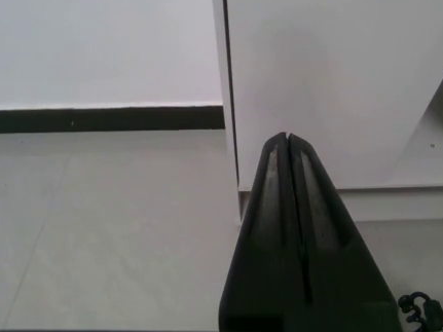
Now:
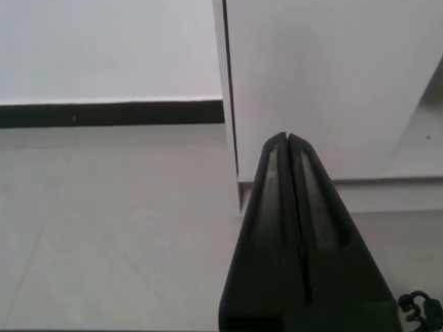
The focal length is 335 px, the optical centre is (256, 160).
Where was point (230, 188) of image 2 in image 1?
[230, 196]
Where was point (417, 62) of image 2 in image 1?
[424, 72]
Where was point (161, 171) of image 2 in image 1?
[161, 177]
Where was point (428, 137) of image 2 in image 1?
[432, 145]
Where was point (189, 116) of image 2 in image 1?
[189, 122]
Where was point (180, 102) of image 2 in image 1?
[180, 107]
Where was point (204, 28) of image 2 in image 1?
[204, 33]
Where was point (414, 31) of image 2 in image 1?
[422, 41]
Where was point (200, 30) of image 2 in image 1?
[201, 35]
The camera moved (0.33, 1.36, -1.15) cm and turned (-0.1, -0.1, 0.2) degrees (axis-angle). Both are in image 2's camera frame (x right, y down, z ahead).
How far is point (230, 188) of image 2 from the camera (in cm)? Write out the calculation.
In image 1: (230, 196)
Lens distortion: small
Without the rotation = (230, 196) rotated by (0.1, 0.1, -0.2) degrees = (231, 195)
Parallax in y = 195 - 188 = 7 px, too small to triangulate
Depth by eye ≈ 73.9 cm
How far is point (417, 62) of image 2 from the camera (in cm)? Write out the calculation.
In image 1: (424, 72)
Lens distortion: small
Without the rotation = (424, 72) rotated by (0.1, 0.1, -0.2) degrees = (425, 71)
Parallax in y = 71 - 62 = 9 px, too small to triangulate
Depth by eye ≈ 41.0 cm
